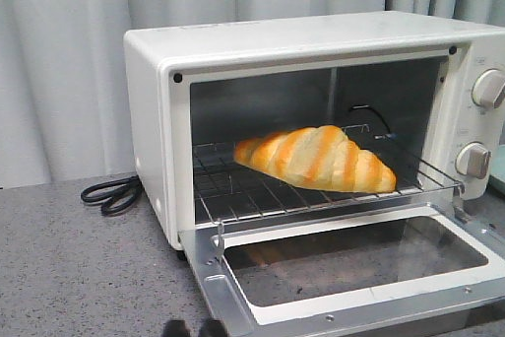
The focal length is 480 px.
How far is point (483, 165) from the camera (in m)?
0.493
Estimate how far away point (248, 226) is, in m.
0.471
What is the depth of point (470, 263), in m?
0.449
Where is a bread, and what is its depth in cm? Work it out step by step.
Position in the image: (309, 158)
Edge pixels: (234, 151), (381, 161)
Apparent size = √((381 - 234)² + (161 - 151)²) = 147 px
Real size ≈ 14.0 cm
Distance = focal length × real size / apparent size = 480 × 14.0 / 147 = 45.7 cm
